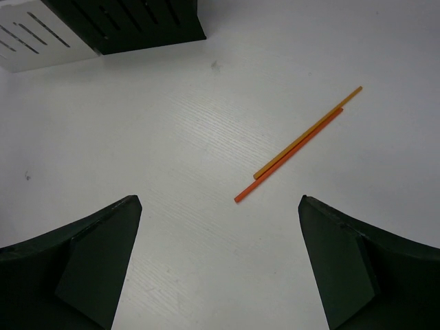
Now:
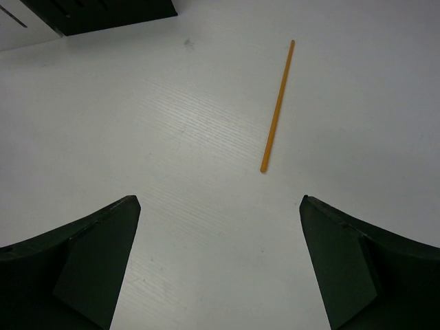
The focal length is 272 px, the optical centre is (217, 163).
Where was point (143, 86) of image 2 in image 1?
[170, 105]
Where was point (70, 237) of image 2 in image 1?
on the gripper
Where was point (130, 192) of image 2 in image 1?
[152, 205]
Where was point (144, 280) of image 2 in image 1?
[160, 290]
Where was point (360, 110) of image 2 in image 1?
[380, 139]
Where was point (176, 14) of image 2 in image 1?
[205, 37]
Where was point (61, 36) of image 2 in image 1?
[99, 55]
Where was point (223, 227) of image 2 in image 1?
[238, 246]
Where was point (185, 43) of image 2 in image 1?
[212, 66]
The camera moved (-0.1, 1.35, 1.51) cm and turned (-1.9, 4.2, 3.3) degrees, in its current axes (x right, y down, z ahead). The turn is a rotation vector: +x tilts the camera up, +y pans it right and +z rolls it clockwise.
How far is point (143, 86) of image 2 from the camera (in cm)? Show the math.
In image 1: (170, 105)
Lens distortion: small
Corrected for the turn = (170, 105) rotated by (1.9, -4.2, -3.3) degrees = (145, 98)
Shift in y = 98 - 86 = 12 px
Pixels from centre = 98 - 163 = -65 px
Depth = (focal length · move down - pixels from centre · move ahead) / shift = (272 · 1.35 - (-65) · 1.51) / 12 = (367.2 - (-98.15)) / 12 = 465.35 / 12 = 38.8 cm
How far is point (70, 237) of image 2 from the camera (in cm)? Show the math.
In image 1: it moves with the camera, so can't triangulate
Depth ≈ 8.6 cm
